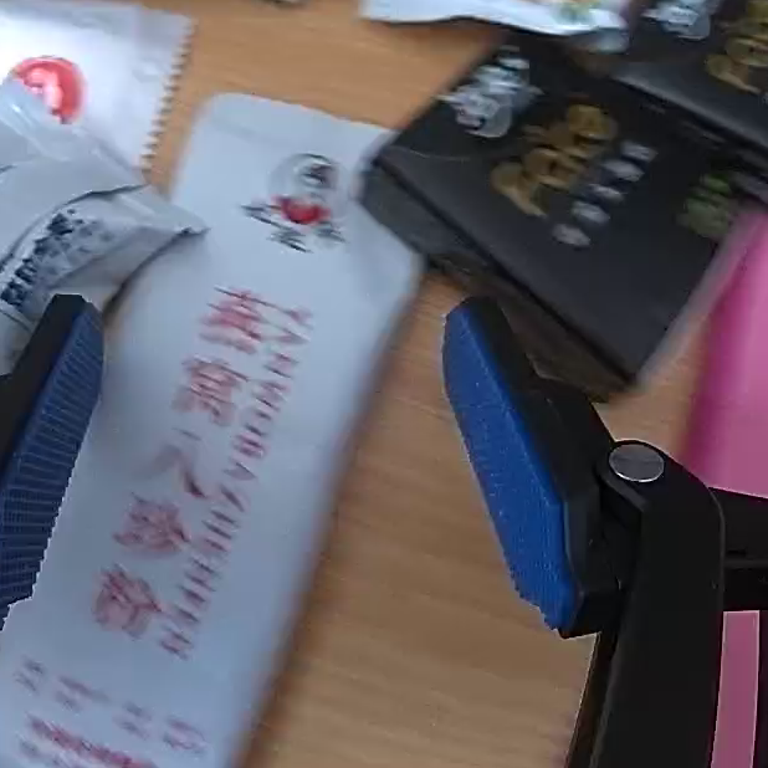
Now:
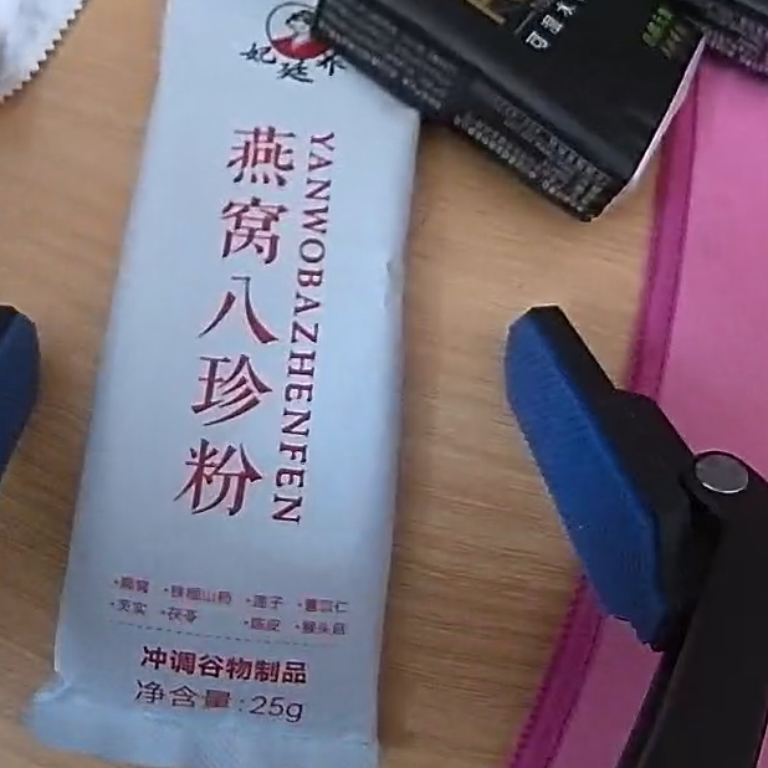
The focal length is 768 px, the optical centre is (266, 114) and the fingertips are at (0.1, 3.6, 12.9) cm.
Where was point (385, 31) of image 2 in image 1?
[424, 221]
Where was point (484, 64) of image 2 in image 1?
[516, 263]
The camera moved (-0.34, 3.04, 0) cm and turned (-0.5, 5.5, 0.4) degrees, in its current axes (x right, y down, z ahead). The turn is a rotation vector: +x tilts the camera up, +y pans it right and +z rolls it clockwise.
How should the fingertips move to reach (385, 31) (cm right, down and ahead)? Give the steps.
In image 1: (424, 221)
Lens distortion: small
With the camera's turn undone = (424, 221) rotated by (0.5, -5.5, -0.4) degrees = (349, 212)
Parallax in y = 212 - 31 = 181 px
Pixels from centre = 212 - 114 = 98 px
Depth = (focal length * move down - pixels from centre * move ahead) / parallax = (768 * 3.04 - 98 * 0) / 181 = (2334.72 - 0) / 181 = 2334.72 / 181 = 12.9 cm
Right of the camera = (x - centre x) * depth / focal length = (385 - 266) * 12.9 / 768 = 2.0 cm
Down from the camera = (y - centre y) * depth / focal length = (31 - 114) * 12.9 / 768 = -1.4 cm
From the fingertips = (right, down, depth) - fingertips = (2.0, -1.4, 12.9) - (0.1, 3.6, 12.9) = (1.9, -5.0, 0.0) cm
Is that point where the fingertips would close? no
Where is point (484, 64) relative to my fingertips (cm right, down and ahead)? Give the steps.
In image 1: (516, 263)
Lens distortion: small
With the camera's turn undone = (516, 263) rotated by (0.5, -5.5, -0.4) degrees = (437, 251)
Parallax in y = 251 - 64 = 187 px
Pixels from centre = 251 - 114 = 137 px
Depth = (focal length * move down - pixels from centre * move ahead) / parallax = (768 * 3.04 - 137 * 0) / 187 = (2334.72 - 0) / 187 = 2334.72 / 187 = 12.5 cm
Right of the camera = (x - centre x) * depth / focal length = (484 - 266) * 12.5 / 768 = 3.5 cm
Down from the camera = (y - centre y) * depth / focal length = (64 - 114) * 12.5 / 768 = -0.8 cm
From the fingertips = (right, down, depth) - fingertips = (3.5, -0.8, 12.5) - (0.1, 3.6, 12.9) = (3.4, -4.4, -0.4) cm
Is that point where the fingertips would close? no
